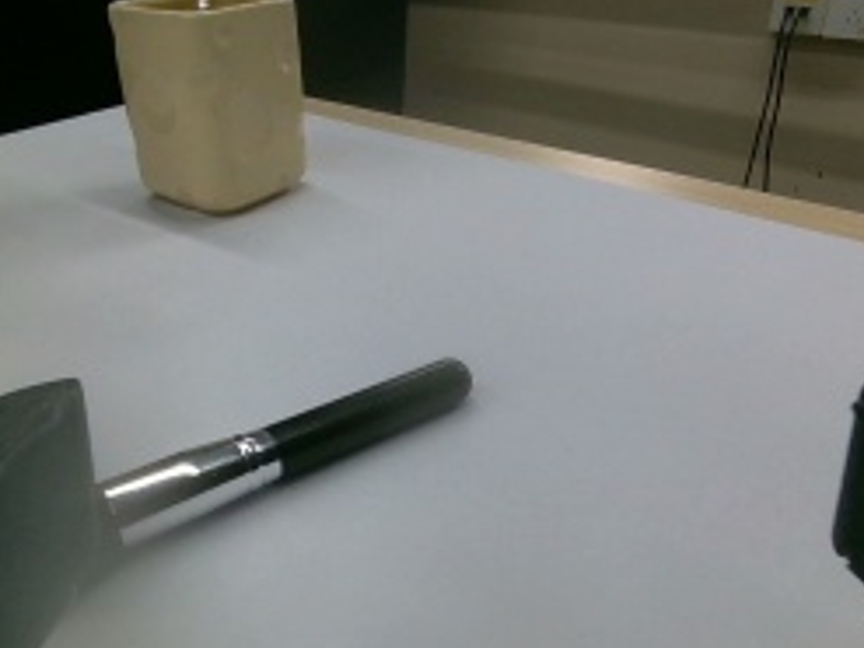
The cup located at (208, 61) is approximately 95 millimetres in width.
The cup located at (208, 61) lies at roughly 384 millimetres from the camera.
